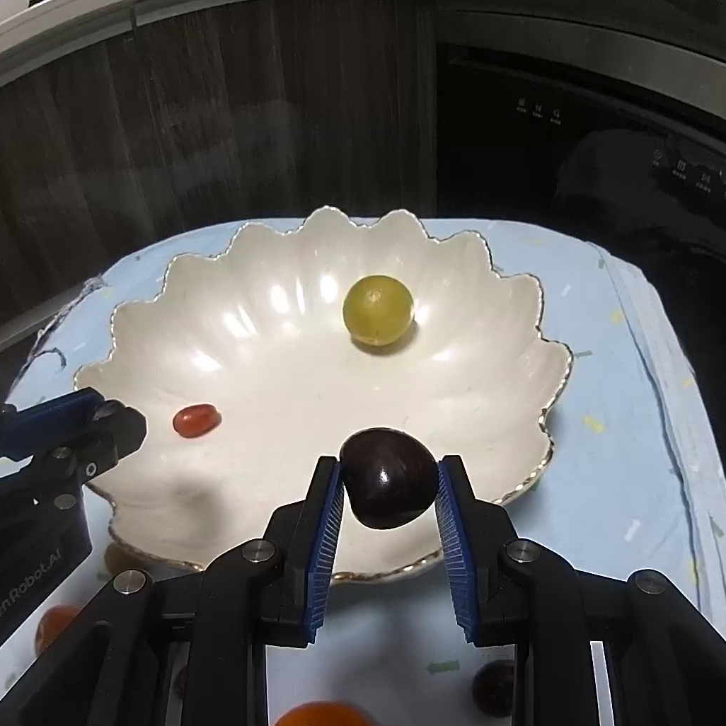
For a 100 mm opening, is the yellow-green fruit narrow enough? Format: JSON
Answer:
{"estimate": true}
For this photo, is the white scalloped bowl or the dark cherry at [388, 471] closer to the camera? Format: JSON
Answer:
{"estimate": "dark cherry"}
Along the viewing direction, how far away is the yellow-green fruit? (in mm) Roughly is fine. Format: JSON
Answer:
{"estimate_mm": 282}
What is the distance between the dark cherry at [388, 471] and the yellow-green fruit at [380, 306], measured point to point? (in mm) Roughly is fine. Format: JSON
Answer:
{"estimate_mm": 183}
